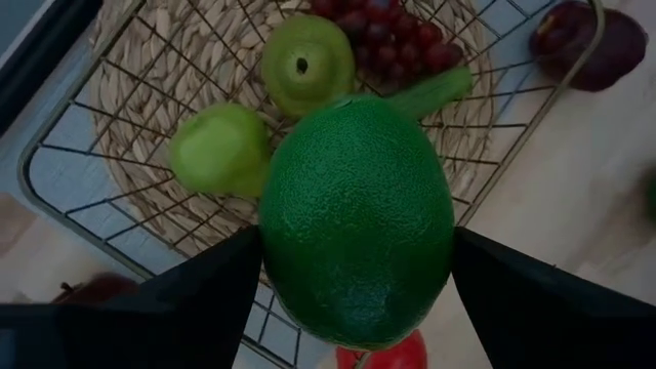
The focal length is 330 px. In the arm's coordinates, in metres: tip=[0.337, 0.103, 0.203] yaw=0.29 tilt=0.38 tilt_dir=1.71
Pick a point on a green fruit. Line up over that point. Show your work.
Green fruit: at (217, 149)
Spot straight below the gripper: (360, 245)
Error right in the picture ~ -0.083 m
Error up in the picture ~ 0.050 m
Picture right, in the arm's axes = (cos(yaw), sin(yaw)) = (cos(0.29), sin(0.29)) = (0.958, 0.286)
Picture up, in the arm's axes = (-sin(yaw), cos(yaw)) = (-0.286, 0.958)
Move = error right * picture right + error up * picture up = -0.083 * (0.958, 0.286) + 0.050 * (-0.286, 0.958) = (-0.094, 0.024) m
New position = tip + move = (0.337, 0.103) + (-0.094, 0.024) = (0.243, 0.127) m
Distance to move = sqrt((-0.094)**2 + 0.024**2) = 0.097 m
Lined up before moving (within 0.02 m)? 0.097 >= 0.02, so no
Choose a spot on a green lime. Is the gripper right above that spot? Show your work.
Green lime: at (356, 219)
Spot straight below the gripper: (360, 245)
Error right in the picture ~ -0.004 m
Error up in the picture ~ 0.010 m
Picture right, in the arm's axes = (cos(yaw), sin(yaw)) = (cos(0.29), sin(0.29)) = (0.958, 0.286)
Picture up, in the arm's axes = (-sin(yaw), cos(yaw)) = (-0.286, 0.958)
Move = error right * picture right + error up * picture up = -0.004 * (0.958, 0.286) + 0.010 * (-0.286, 0.958) = (-0.007, 0.008) m
New position = tip + move = (0.337, 0.103) + (-0.007, 0.008) = (0.330, 0.111) m
Distance to move = sqrt((-0.007)**2 + 0.008**2) = 0.011 m
Lined up (within 0.02 m)? 0.011 < 0.02, so yes
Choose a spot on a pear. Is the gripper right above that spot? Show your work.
Pear: at (305, 62)
Spot straight below the gripper: (360, 245)
Error right in the picture ~ -0.020 m
Error up in the picture ~ 0.102 m
Picture right, in the arm's axes = (cos(yaw), sin(yaw)) = (cos(0.29), sin(0.29)) = (0.958, 0.286)
Picture up, in the arm's axes = (-sin(yaw), cos(yaw)) = (-0.286, 0.958)
Move = error right * picture right + error up * picture up = -0.020 * (0.958, 0.286) + 0.102 * (-0.286, 0.958) = (-0.048, 0.092) m
New position = tip + move = (0.337, 0.103) + (-0.048, 0.092) = (0.289, 0.195) m
Distance to move = sqrt((-0.048)**2 + 0.092**2) = 0.104 m
Lined up (within 0.02 m)? 0.104 >= 0.02, so no
